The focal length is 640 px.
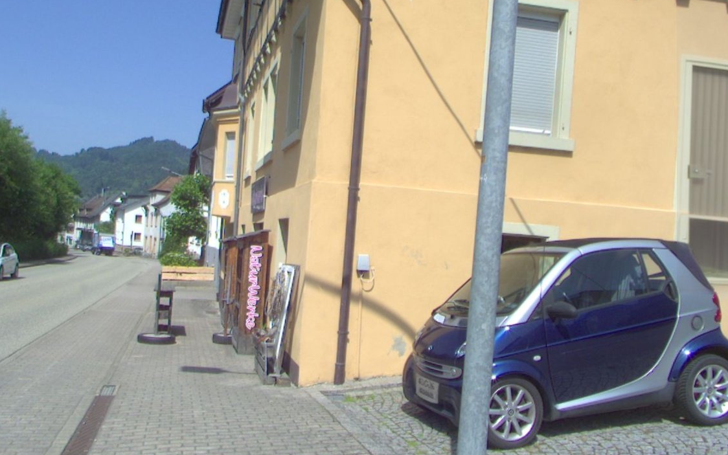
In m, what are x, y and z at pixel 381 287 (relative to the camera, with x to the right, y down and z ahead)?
(0.19, 0.68, 7.65)

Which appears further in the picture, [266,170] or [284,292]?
[266,170]

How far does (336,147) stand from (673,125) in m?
4.47

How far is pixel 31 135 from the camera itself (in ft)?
142

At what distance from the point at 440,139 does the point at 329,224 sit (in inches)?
66.6

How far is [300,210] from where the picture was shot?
8052mm

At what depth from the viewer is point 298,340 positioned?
749 centimetres

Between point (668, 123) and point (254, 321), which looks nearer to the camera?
point (668, 123)

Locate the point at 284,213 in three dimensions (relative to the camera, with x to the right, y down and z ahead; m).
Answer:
(-1.18, -0.20, 9.23)

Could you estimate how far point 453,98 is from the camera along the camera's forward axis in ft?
26.0

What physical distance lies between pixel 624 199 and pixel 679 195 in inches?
30.7

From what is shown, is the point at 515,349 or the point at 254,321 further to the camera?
the point at 254,321

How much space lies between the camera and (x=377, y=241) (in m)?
7.61

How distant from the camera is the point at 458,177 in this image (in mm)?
7965

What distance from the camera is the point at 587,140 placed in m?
8.48

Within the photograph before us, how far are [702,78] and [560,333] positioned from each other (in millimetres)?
5281

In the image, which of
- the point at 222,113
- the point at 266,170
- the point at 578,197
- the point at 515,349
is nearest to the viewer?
the point at 515,349

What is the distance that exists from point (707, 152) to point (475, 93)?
315 centimetres

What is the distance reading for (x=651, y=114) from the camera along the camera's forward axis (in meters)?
8.72

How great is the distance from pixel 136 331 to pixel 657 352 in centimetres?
886

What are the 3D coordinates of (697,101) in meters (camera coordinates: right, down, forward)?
(4.20, -1.53, 8.84)

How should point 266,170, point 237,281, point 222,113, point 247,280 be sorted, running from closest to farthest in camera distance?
point 247,280
point 237,281
point 266,170
point 222,113

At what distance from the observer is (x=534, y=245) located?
19.9 feet
